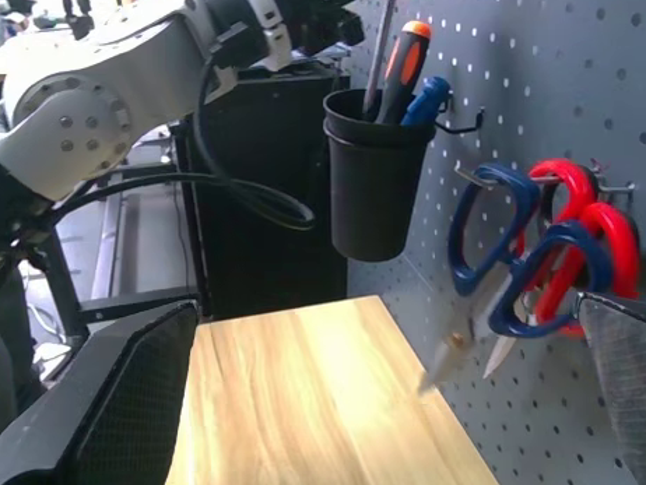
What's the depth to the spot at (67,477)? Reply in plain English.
It's 2.4 inches away.
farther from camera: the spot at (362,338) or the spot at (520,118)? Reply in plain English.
The spot at (362,338) sits farther back.
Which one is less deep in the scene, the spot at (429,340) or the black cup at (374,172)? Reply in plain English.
It looks like the black cup at (374,172) is nearer.
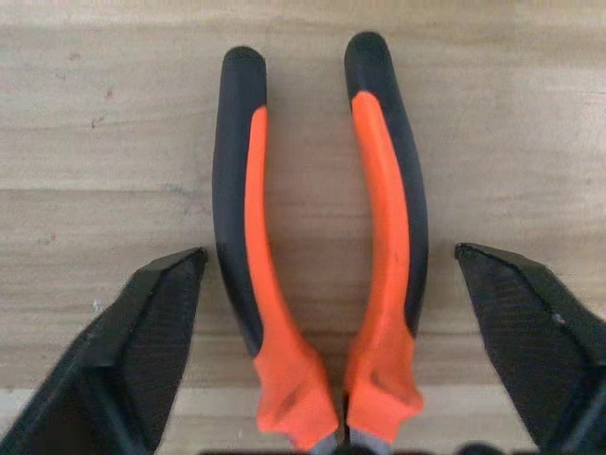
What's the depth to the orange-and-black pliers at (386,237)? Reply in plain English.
It's 3.6 inches away.
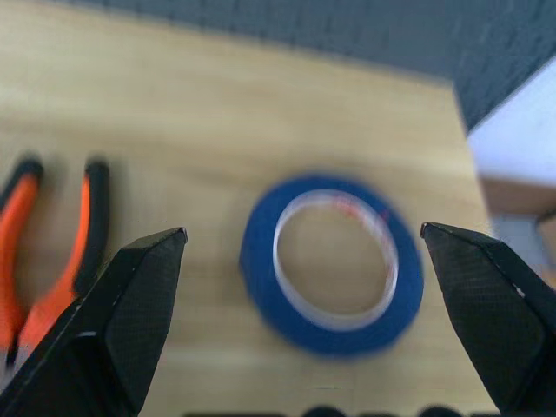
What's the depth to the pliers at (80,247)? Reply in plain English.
It's 6.6 inches away.
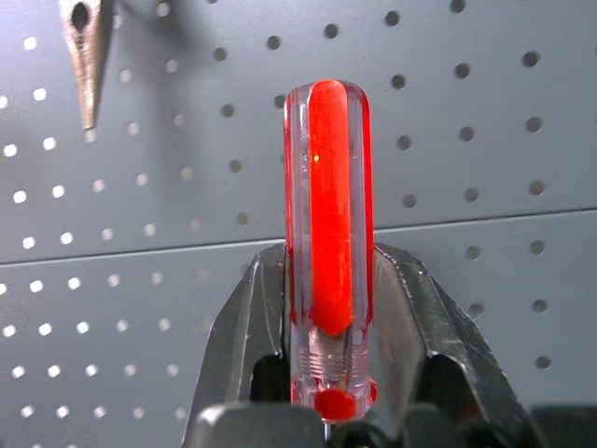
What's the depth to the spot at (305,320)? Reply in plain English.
It's 3.8 inches away.
